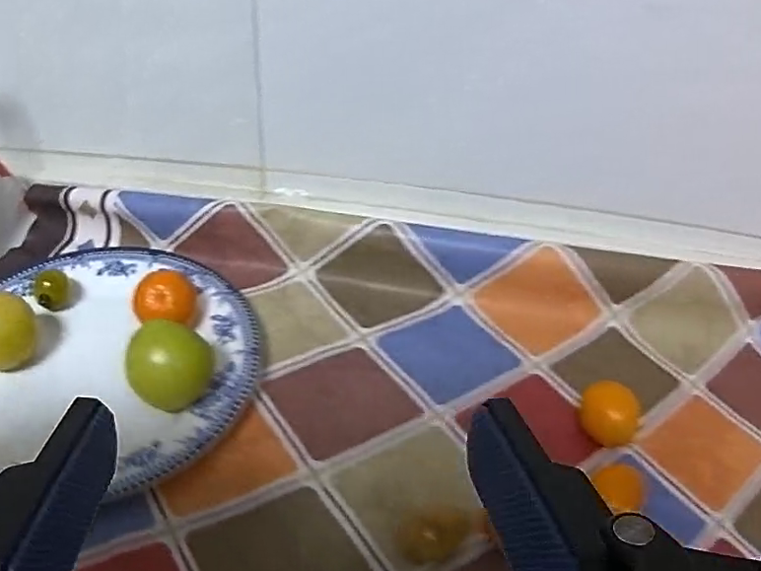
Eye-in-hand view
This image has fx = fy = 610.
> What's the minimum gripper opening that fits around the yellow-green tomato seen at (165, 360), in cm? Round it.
Somewhere near 5 cm.
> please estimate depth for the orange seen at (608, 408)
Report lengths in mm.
About 279 mm from the camera.
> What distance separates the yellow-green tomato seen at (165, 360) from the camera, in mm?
Roughly 303 mm.
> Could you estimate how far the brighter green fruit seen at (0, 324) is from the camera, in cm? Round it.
About 33 cm.
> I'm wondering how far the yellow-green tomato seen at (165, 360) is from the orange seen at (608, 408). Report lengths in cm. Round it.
Looks like 23 cm.
